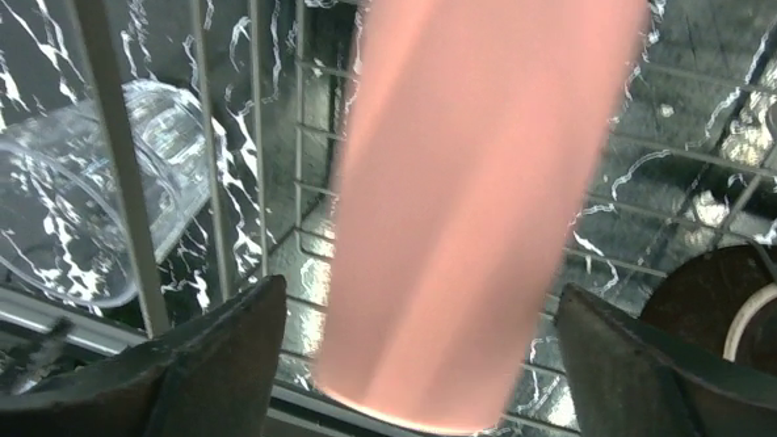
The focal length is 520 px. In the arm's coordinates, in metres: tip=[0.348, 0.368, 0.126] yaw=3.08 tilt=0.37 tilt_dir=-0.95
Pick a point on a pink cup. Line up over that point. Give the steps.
Pink cup: pixel (505, 24)
Spot straight below the gripper: (419, 290)
Error right in the image ≈ 0.018 m
Error up in the image ≈ 0.070 m
Image right, in the arm's axes = (cos(yaw), sin(yaw)) = (cos(3.08), sin(3.08)) = (-0.998, 0.062)
Image up, in the arm's axes = (-sin(yaw), cos(yaw)) = (-0.062, -0.998)
Move = error right × image right + error up × image up = 0.018 × (-0.998, 0.062) + 0.070 × (-0.062, -0.998) = (-0.022, -0.069) m
New position = tip + move = (0.348, 0.368) + (-0.022, -0.069) = (0.326, 0.299) m
Length of the move = √((-0.022)² + (-0.069)²) = 0.072 m
Lined up before moving (within 0.02 m)? 0.072 ≥ 0.02, so no
